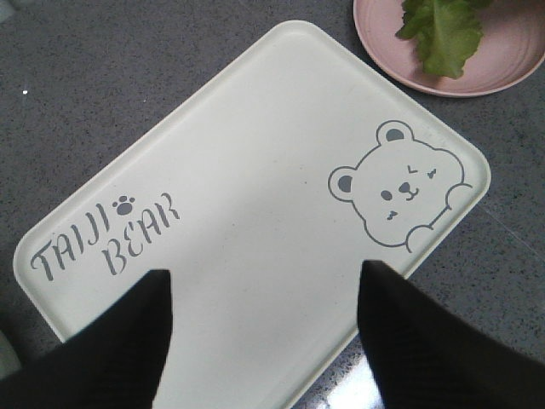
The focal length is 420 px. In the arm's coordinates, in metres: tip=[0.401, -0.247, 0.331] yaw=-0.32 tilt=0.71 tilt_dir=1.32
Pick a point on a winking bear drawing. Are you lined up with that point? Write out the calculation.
Winking bear drawing: at (400, 187)
Where the gripper would land, going straight down: (273, 316)
Gap right in the picture ≈ 0.118 m
Gap up in the picture ≈ 0.114 m
Picture right, in the arm's axes = (cos(yaw), sin(yaw)) = (cos(-0.32), sin(-0.32)) = (0.949, -0.315)
Picture up, in the arm's axes = (-sin(yaw), cos(yaw)) = (0.315, 0.949)
Move = gap right × picture right + gap up × picture up = 0.118 × (0.949, -0.315) + 0.114 × (0.315, 0.949) = (0.148, 0.071) m
Goal = tip + move = (0.401, -0.247) + (0.148, 0.071) = (0.549, -0.176) m
Length of the move = √(0.148² + 0.071²) = 0.164 m
Lined up (within 0.02 m)? 0.164 ≥ 0.02, so no
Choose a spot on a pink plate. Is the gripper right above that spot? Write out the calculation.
Pink plate: at (509, 53)
Where the gripper would land, going straight down: (273, 316)
Gap right in the picture ≈ 0.240 m
Gap up in the picture ≈ 0.255 m
Picture right, in the arm's axes = (cos(yaw), sin(yaw)) = (cos(-0.32), sin(-0.32)) = (0.949, -0.315)
Picture up, in the arm's axes = (-sin(yaw), cos(yaw)) = (0.315, 0.949)
Move = gap right × picture right + gap up × picture up = 0.240 × (0.949, -0.315) + 0.255 × (0.315, 0.949) = (0.308, 0.166) m
Goal = tip + move = (0.401, -0.247) + (0.308, 0.166) = (0.709, -0.081) m
Length of the move = √(0.308² + 0.166²) = 0.350 m
Lined up (within 0.02 m)? 0.350 ≥ 0.02, so no
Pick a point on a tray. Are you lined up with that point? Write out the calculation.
Tray: at (300, 169)
Where the gripper would land, going straight down: (273, 316)
Gap right in the picture ≈ 0.026 m
Gap up in the picture ≈ 0.134 m
Picture right, in the arm's axes = (cos(yaw), sin(yaw)) = (cos(-0.32), sin(-0.32)) = (0.949, -0.315)
Picture up, in the arm's axes = (-sin(yaw), cos(yaw)) = (0.315, 0.949)
Move = gap right × picture right + gap up × picture up = 0.026 × (0.949, -0.315) + 0.134 × (0.315, 0.949) = (0.067, 0.119) m
Goal = tip + move = (0.401, -0.247) + (0.067, 0.119) = (0.468, -0.128) m
Length of the move = √(0.067² + 0.119²) = 0.137 m
Lined up (within 0.02 m)? 0.137 ≥ 0.02, so no
